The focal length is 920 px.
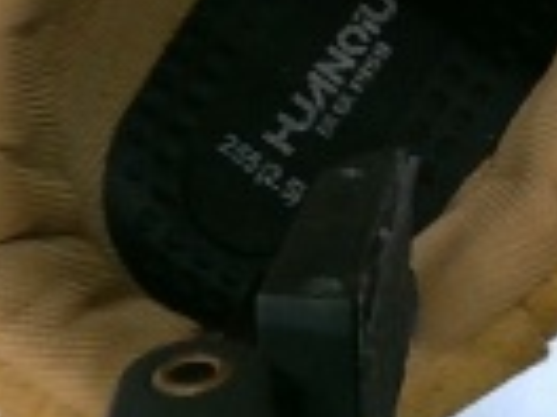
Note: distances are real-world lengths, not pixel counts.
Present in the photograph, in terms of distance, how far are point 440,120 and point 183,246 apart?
6.1cm

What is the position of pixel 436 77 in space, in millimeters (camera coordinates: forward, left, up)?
(197, -34, 28)

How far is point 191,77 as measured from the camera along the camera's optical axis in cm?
20.5

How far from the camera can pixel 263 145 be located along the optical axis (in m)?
0.203

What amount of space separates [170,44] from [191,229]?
0.040 meters

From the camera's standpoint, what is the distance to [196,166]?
0.676 ft

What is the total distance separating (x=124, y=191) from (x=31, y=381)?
0.287 feet

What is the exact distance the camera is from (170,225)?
20.6 centimetres

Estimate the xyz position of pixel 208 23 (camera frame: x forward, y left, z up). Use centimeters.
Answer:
(20.4, 1.4, 4.0)

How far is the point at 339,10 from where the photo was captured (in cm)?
20.0

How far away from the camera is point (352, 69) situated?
20.0cm

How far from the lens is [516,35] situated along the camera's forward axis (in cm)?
19.3

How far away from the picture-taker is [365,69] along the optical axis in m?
0.199

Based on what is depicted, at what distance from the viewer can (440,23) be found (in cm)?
19.6

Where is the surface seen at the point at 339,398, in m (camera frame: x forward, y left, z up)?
(0.074, -0.005, -0.015)

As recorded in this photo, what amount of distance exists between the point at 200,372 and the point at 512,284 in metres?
0.046
